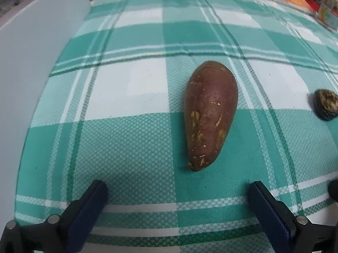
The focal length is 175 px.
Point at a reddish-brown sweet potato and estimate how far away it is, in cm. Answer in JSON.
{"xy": [210, 114], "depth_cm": 10.3}
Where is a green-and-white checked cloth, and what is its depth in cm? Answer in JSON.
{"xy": [128, 145], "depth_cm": 12.2}
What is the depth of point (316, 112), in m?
0.140
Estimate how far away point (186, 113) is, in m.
0.113
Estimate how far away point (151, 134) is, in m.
0.126
